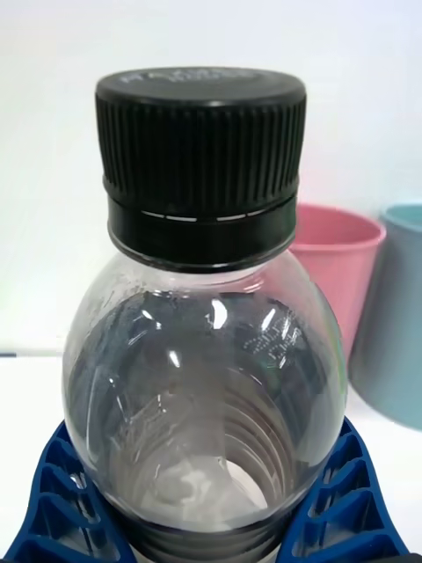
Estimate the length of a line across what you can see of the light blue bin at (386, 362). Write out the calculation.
Physical size: about 23.7 cm
Edge pixels: (385, 212), (385, 414)
Size in pixels = 414 - 212 = 202 px
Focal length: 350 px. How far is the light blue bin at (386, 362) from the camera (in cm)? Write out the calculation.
Distance = focal length * physical size / size in pixels = 350 * 23.7 / 202 = 41.1 cm
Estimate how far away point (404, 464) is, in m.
0.354
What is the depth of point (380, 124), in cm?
38.7
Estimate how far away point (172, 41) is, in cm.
35.4
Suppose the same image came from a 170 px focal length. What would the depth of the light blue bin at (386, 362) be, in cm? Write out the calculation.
Distance = focal length * physical size / size in pixels = 170 * 23.7 / 202 = 19.9 cm
